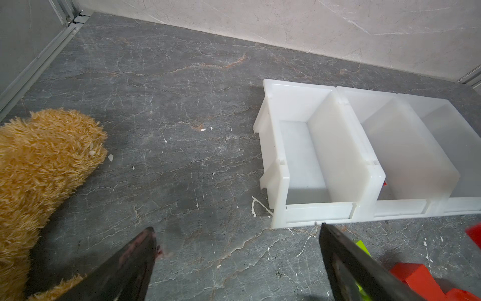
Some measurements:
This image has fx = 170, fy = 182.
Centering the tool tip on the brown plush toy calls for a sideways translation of 16 centimeters left.
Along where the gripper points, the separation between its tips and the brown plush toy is 6 centimeters.
